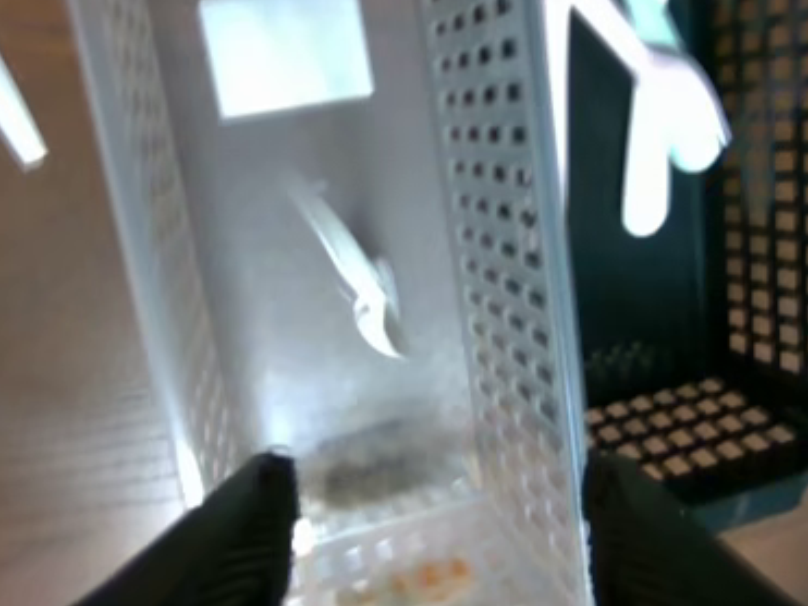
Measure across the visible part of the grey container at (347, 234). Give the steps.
True size ≈ 12.8 cm
Endpoints: (125, 259), (558, 212)
Apparent size = sqrt((558 - 125)^2 + (259 - 212)^2) = 436 px
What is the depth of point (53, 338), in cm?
27.0
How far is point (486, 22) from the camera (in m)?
0.23
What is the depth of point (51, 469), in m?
0.28
